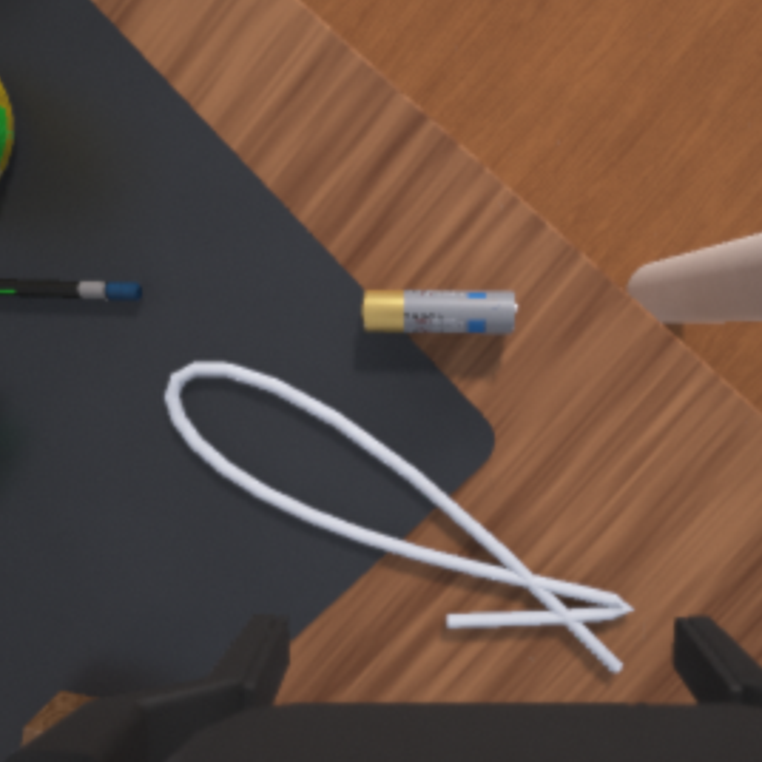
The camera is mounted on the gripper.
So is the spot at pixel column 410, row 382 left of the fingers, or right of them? left
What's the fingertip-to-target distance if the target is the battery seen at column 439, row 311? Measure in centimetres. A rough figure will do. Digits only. 17
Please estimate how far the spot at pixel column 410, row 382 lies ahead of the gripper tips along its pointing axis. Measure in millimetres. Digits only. 168
